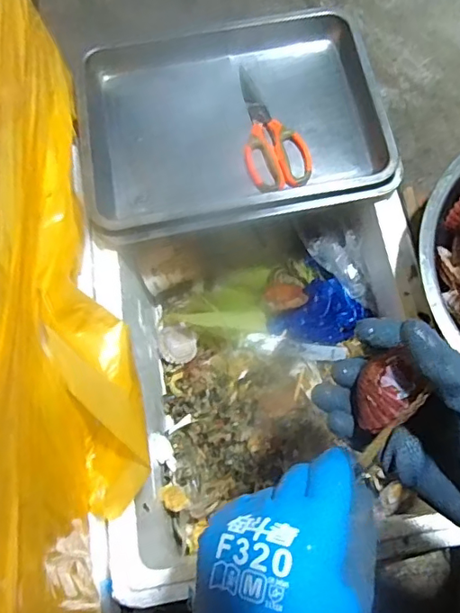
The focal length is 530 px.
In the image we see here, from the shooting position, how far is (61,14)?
118.8 centimetres

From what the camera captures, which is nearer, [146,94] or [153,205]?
[153,205]

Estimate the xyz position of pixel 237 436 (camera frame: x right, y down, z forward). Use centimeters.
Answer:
(1.1, 16.6, 68.0)

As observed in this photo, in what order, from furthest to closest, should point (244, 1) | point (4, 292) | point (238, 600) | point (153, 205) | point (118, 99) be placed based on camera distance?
point (244, 1) > point (118, 99) > point (153, 205) > point (4, 292) > point (238, 600)

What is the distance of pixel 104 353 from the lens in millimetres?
481

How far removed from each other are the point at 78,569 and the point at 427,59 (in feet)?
3.653

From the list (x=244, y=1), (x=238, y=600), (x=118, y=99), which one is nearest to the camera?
(x=238, y=600)

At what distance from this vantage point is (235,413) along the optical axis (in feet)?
2.269

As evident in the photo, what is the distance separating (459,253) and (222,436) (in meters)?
0.373

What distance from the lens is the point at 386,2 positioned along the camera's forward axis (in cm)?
115.7

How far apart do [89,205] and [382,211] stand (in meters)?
0.360

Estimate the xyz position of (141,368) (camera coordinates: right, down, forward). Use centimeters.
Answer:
(-11.1, 8.0, 70.0)

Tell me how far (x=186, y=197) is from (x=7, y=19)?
25.9 cm

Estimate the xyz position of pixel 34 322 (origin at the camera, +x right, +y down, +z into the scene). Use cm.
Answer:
(-15.8, 1.4, 45.7)

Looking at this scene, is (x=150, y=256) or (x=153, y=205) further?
(x=150, y=256)

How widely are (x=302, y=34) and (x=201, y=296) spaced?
0.404m

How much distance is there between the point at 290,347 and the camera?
0.714 m

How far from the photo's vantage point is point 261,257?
80.5cm

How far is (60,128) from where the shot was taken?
1.947 ft

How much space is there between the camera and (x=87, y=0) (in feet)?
3.971

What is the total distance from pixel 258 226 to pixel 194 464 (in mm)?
352

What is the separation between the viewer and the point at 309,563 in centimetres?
27.1

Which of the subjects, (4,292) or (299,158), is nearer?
(4,292)
